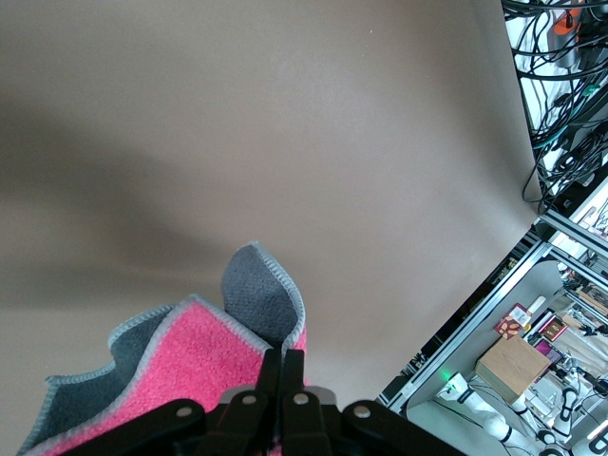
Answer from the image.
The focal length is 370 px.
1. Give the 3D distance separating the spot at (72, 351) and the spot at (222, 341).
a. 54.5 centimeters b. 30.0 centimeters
b.
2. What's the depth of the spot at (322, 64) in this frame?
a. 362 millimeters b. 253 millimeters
a.
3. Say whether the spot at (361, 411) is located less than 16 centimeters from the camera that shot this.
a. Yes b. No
a.
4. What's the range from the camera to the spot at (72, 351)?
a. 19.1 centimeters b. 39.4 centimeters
b.
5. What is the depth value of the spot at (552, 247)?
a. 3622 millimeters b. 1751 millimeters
b.
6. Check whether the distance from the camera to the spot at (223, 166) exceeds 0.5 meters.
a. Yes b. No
b.
